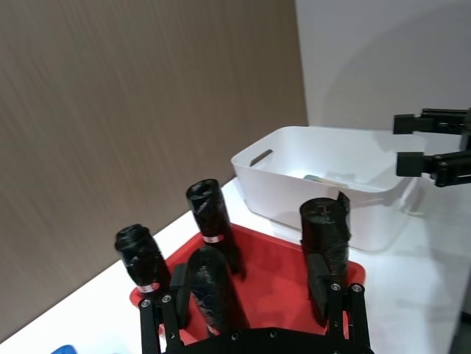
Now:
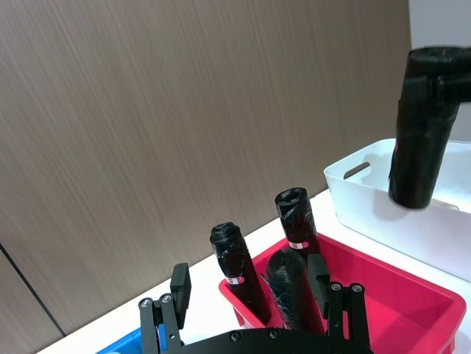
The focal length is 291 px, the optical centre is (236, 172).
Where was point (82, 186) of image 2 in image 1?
out of view
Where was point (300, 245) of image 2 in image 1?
[216, 239]
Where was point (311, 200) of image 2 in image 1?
[222, 190]
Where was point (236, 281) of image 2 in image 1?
[150, 288]
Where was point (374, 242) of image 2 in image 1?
[283, 225]
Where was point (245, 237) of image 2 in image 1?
[154, 237]
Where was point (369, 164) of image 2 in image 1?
[271, 151]
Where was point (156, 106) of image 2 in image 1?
[29, 92]
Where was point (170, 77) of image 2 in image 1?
[46, 57]
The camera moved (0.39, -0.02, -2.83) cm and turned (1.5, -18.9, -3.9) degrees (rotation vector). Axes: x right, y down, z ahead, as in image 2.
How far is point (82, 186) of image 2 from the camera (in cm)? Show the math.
In image 1: out of view, so can't triangulate
Estimated depth ≈ 48.3 cm
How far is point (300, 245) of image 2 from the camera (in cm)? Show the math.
In image 1: (216, 239)
Lens distortion: small
With the camera's turn undone = (216, 239) rotated by (-1.5, 18.9, 3.9) degrees = (309, 251)
Parallax in x = 309 − 300 = 9 px, too small to triangulate
Estimated depth ≈ 41.1 cm
